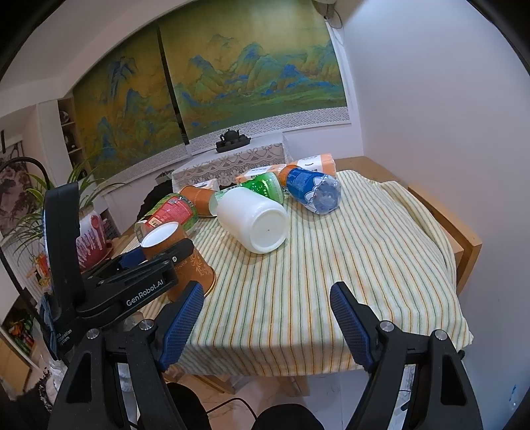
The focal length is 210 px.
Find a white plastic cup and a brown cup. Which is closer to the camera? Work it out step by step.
White plastic cup: at (256, 220), depth: about 23.9 cm
Brown cup: at (194, 268), depth: about 21.6 cm
Compare the depths: 21.6 < 23.9
Closer to the camera: brown cup
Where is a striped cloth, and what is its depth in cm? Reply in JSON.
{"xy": [265, 320], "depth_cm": 18.5}
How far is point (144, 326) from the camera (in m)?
0.070
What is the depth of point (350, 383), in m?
0.609
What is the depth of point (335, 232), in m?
0.279
